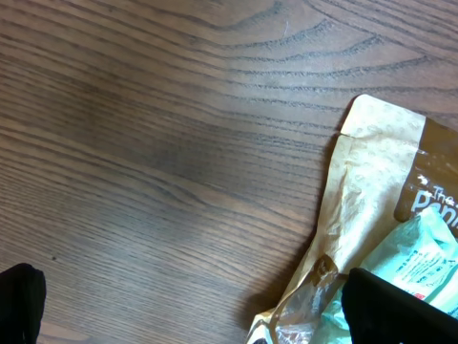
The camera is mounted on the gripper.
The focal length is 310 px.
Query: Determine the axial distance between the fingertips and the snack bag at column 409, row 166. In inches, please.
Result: 4.0 inches
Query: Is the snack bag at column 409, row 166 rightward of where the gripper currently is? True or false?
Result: true
